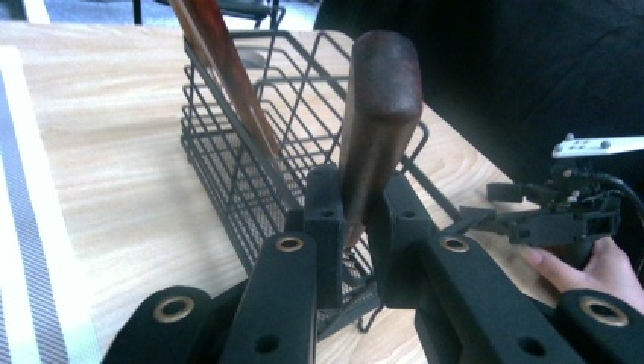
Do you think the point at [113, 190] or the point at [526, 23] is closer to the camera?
The point at [113, 190].
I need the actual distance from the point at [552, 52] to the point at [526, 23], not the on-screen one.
Roughly 5.1 in.
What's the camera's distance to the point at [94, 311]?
Roughly 7.9 in.
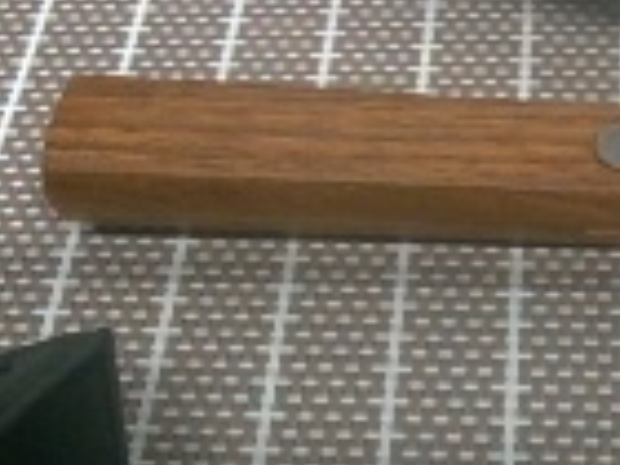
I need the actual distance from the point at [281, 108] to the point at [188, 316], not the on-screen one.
Roughly 1.0 in.
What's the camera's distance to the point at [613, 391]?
Roughly 3.8 in.
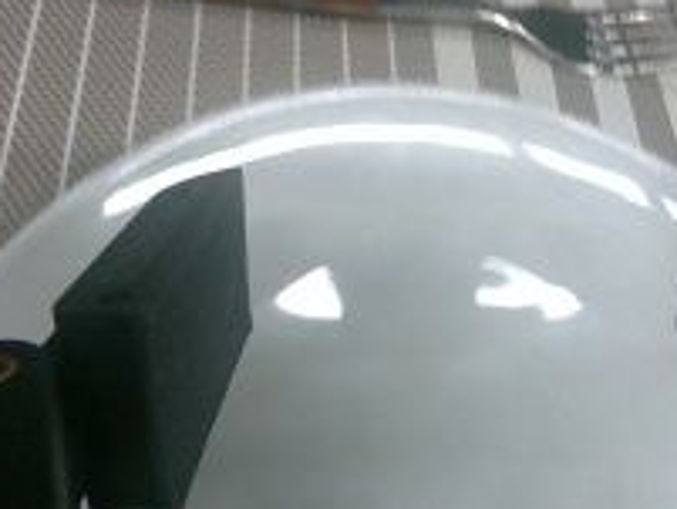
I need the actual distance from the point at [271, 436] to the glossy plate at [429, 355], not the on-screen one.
Roughly 1.5 in.
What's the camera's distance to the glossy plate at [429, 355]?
Roughly 6.2 in.
